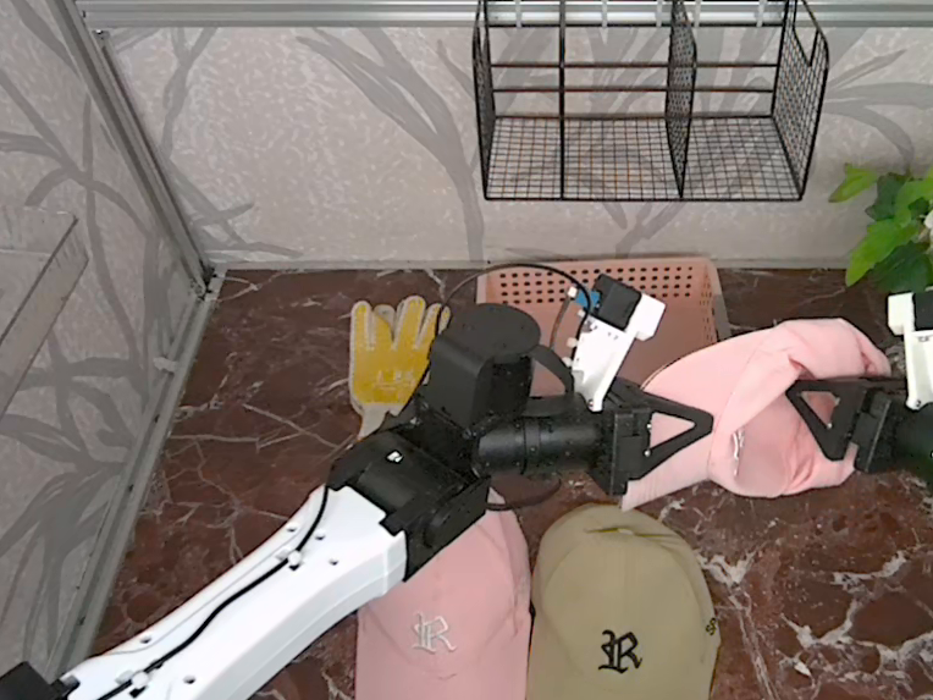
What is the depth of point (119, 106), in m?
1.033
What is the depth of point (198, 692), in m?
0.441
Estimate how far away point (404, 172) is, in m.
1.151
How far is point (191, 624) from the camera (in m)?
0.463
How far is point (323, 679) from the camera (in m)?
0.878
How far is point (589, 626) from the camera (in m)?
0.852
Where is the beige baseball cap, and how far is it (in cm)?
(624, 644), 83.1 cm
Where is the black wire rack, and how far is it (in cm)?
(577, 97), 106.8 cm
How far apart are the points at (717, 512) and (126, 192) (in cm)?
80.7
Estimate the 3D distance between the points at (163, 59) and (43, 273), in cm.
39.5
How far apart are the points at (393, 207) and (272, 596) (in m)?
0.785
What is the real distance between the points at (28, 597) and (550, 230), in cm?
73.3
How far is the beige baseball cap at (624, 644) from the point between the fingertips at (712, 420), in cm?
26.8
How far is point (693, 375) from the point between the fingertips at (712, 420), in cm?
3.8
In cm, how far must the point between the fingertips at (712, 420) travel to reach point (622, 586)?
23.1
